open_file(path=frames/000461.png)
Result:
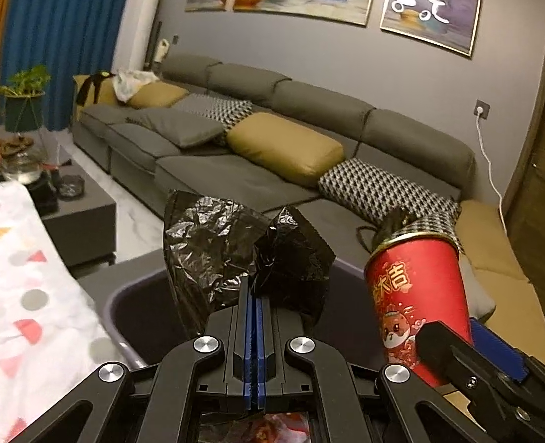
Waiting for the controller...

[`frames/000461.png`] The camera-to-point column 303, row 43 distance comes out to 1.83 m.
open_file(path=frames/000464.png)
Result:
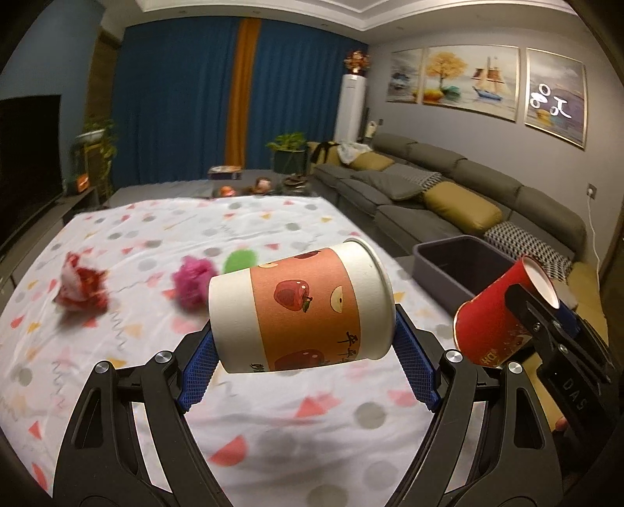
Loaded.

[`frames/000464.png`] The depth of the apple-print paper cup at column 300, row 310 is 0.09 m.
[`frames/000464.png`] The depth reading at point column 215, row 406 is 0.17 m.
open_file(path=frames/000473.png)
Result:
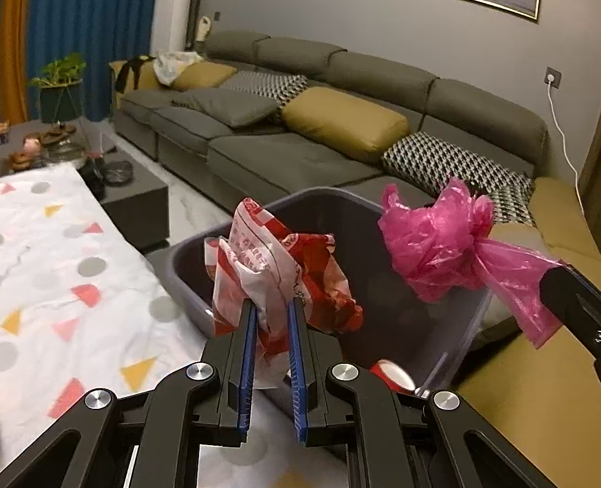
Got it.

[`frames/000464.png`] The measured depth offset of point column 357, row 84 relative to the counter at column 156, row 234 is 2.23 m.
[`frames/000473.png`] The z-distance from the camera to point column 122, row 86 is 2.05 m.
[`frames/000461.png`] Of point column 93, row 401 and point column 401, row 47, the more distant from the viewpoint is point column 401, row 47.
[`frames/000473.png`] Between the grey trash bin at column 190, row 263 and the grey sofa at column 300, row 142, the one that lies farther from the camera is the grey sofa.
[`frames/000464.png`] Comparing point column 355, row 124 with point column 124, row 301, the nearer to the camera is point column 124, row 301.
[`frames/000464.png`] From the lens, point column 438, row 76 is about 1.77 m away.
